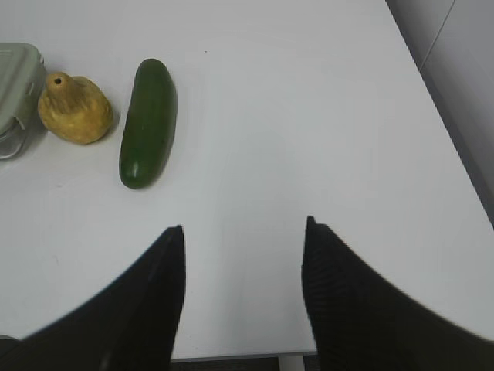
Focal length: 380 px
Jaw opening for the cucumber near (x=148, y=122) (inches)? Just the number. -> 2.1
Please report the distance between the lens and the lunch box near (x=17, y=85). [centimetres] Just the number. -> 39.3
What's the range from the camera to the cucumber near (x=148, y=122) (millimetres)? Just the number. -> 400
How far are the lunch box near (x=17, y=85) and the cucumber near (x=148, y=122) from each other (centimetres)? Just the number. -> 13.8
